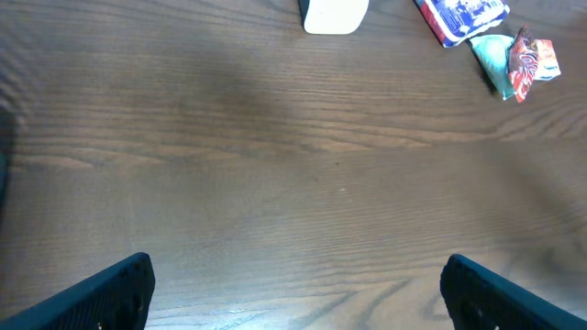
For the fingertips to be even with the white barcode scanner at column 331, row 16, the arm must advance 40.1 centimeters.
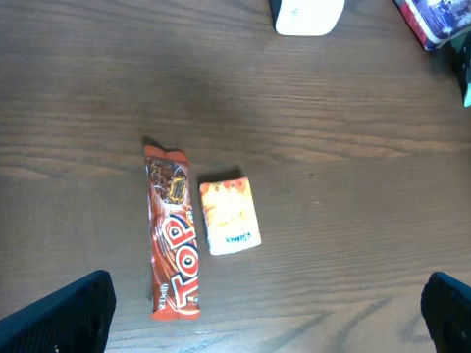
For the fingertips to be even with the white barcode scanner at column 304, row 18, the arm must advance 40.1 centimeters.
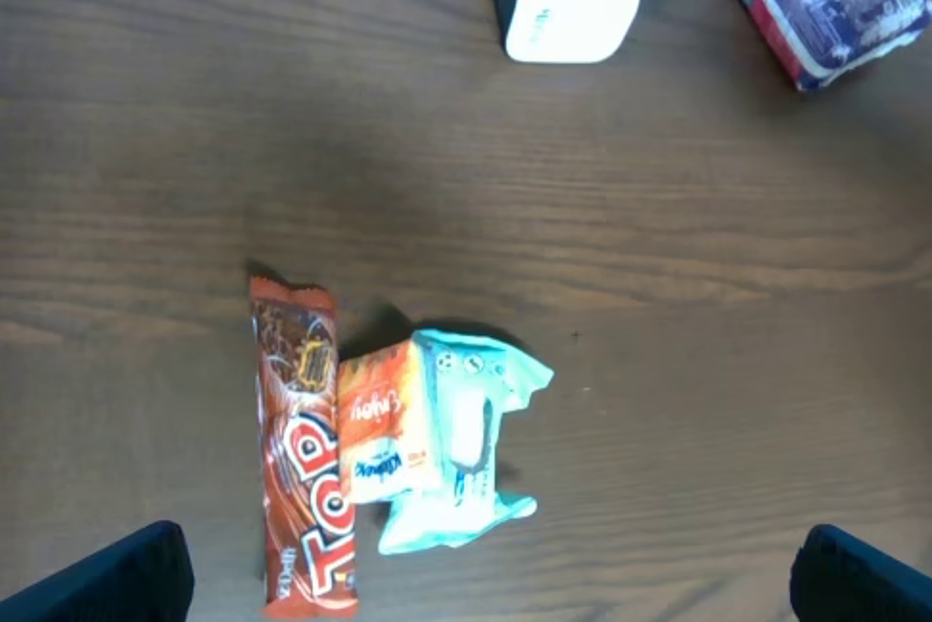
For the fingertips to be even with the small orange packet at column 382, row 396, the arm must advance 19.7 centimeters.
